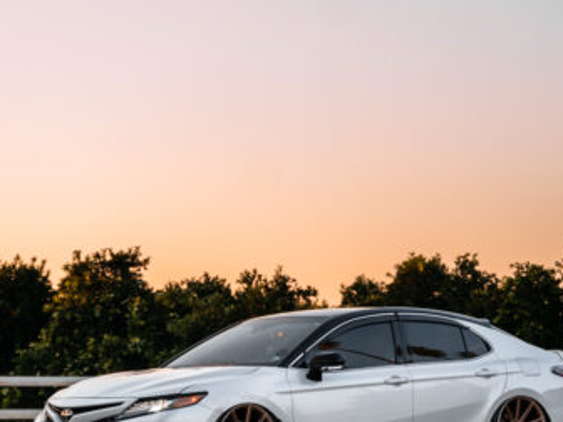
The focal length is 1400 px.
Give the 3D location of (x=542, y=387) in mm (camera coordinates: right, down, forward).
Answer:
(2468, 1677, 13278)

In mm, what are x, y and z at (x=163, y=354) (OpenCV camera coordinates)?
(-4681, 5680, 55161)

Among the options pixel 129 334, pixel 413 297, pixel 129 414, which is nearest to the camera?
pixel 129 414

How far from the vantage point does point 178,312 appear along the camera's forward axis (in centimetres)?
7275

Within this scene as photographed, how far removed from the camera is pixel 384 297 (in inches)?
2573

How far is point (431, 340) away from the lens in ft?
42.4

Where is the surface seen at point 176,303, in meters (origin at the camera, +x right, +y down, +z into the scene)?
(-5.48, 4.87, 72.87)

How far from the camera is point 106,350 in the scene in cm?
4760

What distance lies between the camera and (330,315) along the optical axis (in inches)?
504

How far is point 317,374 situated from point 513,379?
2.19m

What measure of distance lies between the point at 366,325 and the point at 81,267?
46.8 meters

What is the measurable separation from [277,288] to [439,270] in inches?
339

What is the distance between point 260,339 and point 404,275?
53.6 meters

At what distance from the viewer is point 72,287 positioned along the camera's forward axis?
187ft

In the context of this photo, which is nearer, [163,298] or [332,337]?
[332,337]

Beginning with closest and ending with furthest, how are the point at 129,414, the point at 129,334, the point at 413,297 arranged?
the point at 129,414 < the point at 129,334 < the point at 413,297

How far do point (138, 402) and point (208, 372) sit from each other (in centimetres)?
72

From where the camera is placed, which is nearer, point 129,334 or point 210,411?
point 210,411

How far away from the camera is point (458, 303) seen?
208ft

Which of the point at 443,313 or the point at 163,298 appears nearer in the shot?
the point at 443,313

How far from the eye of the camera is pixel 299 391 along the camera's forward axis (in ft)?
39.0

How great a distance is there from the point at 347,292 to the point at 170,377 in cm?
5680

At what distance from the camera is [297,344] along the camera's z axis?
40.4ft
